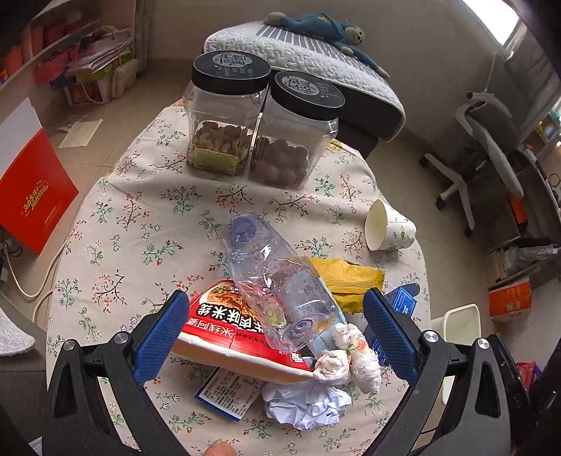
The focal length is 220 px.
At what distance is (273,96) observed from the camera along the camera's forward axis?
219mm

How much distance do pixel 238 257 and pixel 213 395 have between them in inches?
6.29

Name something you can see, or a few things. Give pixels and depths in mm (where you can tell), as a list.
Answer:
- yellow wrapper (345, 280): 263 mm
- clear plastic bottle (277, 280)
- floral tablecloth (147, 210): 264 mm
- red noodle box (224, 322): 173 mm

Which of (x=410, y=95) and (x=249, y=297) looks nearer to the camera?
(x=249, y=297)

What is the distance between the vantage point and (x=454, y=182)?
0.966 meters

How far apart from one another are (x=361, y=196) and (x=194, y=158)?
305mm

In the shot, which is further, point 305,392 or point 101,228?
point 101,228

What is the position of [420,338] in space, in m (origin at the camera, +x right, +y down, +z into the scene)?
(0.059, 0.044, 0.066)

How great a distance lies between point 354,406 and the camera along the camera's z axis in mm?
222

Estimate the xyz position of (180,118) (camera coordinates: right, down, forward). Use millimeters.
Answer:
(-183, -218, 343)

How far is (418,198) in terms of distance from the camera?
3.102 ft

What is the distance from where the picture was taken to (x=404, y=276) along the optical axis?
0.347 metres

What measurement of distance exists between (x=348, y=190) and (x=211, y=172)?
24.6 cm

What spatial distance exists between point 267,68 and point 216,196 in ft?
0.613

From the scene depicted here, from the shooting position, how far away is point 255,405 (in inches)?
7.72

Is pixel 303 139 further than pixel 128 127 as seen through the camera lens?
No

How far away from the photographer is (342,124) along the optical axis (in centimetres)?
53.5

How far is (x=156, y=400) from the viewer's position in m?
0.164
